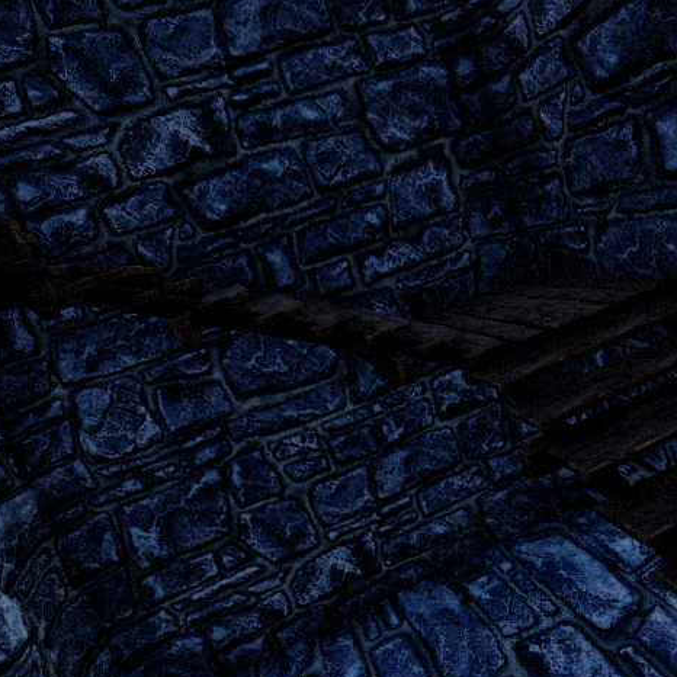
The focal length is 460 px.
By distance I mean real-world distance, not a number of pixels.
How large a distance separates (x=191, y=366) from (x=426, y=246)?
9.60 ft

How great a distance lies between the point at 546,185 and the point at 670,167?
137cm

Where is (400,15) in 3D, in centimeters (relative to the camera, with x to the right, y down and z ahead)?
(65, -346, 487)

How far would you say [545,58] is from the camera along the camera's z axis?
4.31 metres

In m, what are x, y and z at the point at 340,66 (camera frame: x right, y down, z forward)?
(0.02, -2.87, 4.80)

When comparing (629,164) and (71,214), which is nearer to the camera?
(629,164)

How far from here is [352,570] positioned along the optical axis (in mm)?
5667

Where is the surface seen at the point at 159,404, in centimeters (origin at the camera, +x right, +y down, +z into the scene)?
(-188, 68, 484)

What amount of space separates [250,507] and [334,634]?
6.15 ft

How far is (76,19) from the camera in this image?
4160 mm

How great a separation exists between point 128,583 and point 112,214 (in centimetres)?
388

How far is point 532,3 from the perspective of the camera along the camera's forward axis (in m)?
4.22

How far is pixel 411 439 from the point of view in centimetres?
562

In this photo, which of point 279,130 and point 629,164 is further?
point 279,130

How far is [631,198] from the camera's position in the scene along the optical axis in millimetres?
4028

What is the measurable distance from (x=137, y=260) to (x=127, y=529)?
9.28 feet

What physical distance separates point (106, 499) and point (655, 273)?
5686mm

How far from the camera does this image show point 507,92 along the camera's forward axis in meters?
4.91

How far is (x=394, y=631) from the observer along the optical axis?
17.6ft

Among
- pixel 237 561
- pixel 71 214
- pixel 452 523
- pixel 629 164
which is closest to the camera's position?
pixel 629 164

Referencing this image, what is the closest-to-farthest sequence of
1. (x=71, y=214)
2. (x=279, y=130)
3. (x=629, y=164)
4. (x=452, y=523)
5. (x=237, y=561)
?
(x=629, y=164) < (x=71, y=214) < (x=279, y=130) < (x=237, y=561) < (x=452, y=523)

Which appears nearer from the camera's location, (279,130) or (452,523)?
(279,130)

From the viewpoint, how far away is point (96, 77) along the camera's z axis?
4.27 metres
